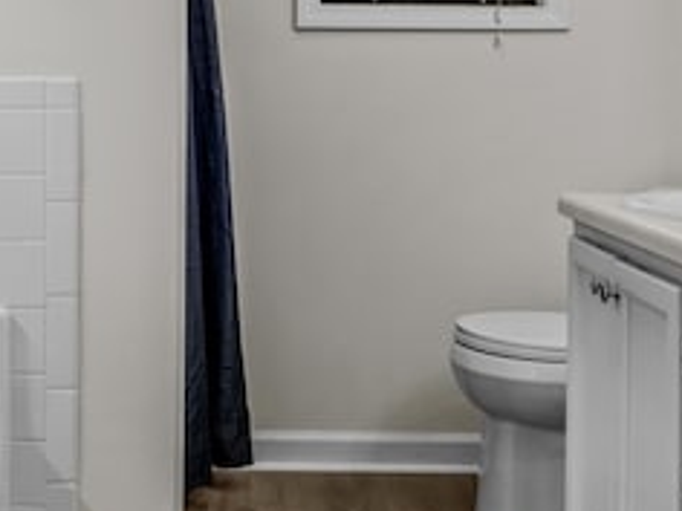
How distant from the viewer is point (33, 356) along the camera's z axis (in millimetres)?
1786

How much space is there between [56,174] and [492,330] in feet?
3.65

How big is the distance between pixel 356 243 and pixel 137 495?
1187mm

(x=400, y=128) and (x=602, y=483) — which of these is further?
(x=400, y=128)

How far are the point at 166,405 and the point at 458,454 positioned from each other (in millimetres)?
1276

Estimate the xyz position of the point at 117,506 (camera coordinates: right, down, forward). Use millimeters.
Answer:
(-392, 432, 1837)

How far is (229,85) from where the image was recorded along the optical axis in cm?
278

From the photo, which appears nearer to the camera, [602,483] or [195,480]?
[602,483]

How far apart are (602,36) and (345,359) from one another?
112cm

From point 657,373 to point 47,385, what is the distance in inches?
38.9

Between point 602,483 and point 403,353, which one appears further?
point 403,353

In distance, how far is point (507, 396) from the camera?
92.2 inches

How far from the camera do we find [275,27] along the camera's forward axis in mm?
2767

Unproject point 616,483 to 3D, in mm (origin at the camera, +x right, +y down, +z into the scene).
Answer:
(447, 368, 1805)

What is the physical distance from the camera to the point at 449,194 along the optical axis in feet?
9.38

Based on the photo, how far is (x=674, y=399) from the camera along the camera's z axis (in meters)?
1.52

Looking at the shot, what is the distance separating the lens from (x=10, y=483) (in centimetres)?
180

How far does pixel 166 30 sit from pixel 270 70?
1.03m

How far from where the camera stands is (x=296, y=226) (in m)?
2.85

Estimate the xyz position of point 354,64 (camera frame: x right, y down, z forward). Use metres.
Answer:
(0.03, -0.52, 2.79)

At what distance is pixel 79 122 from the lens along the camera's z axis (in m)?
1.76
